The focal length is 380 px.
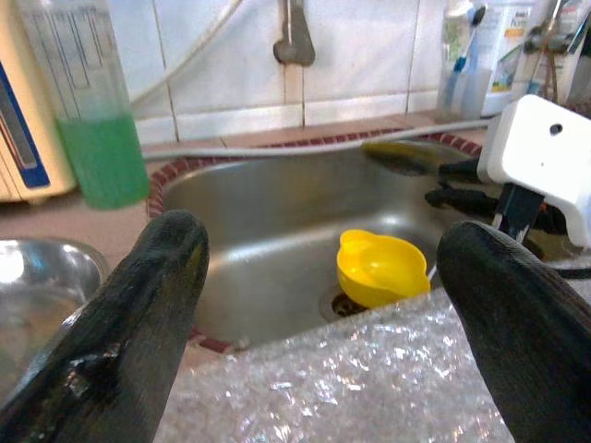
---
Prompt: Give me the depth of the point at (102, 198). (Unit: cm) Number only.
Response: 34.0

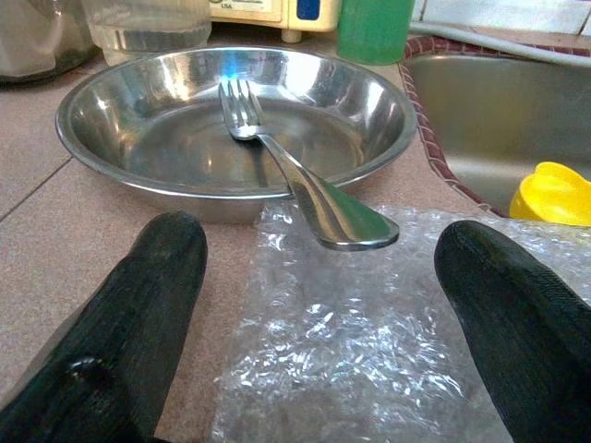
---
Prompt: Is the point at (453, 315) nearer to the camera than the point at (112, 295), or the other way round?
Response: point at (112, 295)

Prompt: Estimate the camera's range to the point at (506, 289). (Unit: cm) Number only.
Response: 7.2

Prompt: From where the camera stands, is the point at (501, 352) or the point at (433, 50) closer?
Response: point at (501, 352)

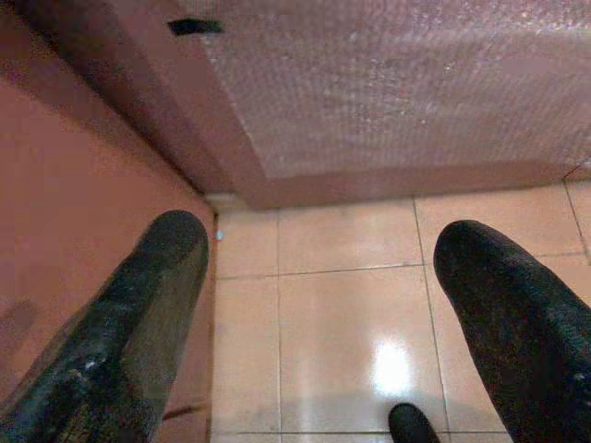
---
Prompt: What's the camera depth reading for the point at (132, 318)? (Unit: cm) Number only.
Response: 6.2

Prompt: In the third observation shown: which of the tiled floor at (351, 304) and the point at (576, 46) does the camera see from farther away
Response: tiled floor at (351, 304)

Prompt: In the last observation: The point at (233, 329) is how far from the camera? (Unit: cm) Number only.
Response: 74.9

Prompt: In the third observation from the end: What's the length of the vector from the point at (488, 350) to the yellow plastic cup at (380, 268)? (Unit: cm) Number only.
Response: 39.4

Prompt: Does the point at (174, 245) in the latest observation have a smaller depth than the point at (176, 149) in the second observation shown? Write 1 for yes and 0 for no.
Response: 1

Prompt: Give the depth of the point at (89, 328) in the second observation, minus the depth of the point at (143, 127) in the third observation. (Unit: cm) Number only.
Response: -43.2

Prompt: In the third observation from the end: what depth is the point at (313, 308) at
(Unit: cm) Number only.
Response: 45.5

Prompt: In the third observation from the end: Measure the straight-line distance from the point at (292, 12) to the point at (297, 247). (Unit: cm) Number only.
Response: 31.0

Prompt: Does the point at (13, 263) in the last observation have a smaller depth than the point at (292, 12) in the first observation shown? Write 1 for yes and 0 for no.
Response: 1

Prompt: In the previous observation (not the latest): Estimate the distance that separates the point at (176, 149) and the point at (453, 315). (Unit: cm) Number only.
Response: 15.9

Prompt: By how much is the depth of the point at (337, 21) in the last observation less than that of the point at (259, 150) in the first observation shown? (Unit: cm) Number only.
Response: 15.6

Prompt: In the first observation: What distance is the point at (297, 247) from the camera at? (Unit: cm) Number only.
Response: 54.8

